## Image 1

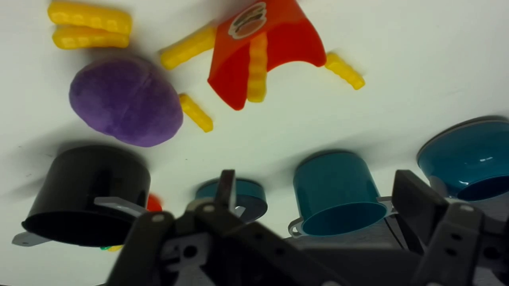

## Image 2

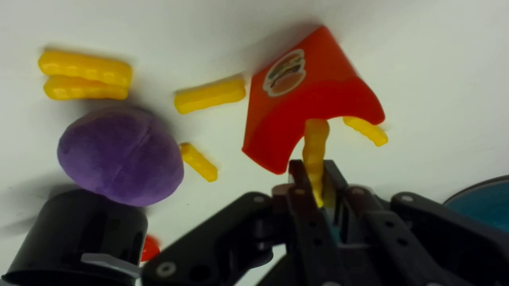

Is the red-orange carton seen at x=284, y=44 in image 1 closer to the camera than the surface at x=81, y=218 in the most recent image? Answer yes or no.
Yes
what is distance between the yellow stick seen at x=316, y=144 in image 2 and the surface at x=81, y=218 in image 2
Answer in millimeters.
256 millimeters
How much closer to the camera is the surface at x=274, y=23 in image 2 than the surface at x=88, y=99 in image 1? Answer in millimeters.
35 millimeters
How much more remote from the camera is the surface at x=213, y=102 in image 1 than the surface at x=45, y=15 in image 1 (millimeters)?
93 millimeters
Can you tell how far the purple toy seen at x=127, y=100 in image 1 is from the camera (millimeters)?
224 millimeters
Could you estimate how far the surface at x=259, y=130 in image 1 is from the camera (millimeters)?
353 millimeters
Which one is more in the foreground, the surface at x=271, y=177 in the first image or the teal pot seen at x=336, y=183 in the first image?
The teal pot seen at x=336, y=183 in the first image
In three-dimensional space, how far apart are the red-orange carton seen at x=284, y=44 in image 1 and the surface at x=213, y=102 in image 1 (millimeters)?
125 millimeters
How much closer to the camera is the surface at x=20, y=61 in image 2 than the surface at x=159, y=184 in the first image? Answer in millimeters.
236 millimeters
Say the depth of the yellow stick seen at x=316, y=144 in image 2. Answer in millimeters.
155 millimeters
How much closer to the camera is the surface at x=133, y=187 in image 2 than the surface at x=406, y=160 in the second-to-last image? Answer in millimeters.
242 millimeters
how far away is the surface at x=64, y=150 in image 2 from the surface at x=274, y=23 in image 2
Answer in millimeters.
162 millimeters
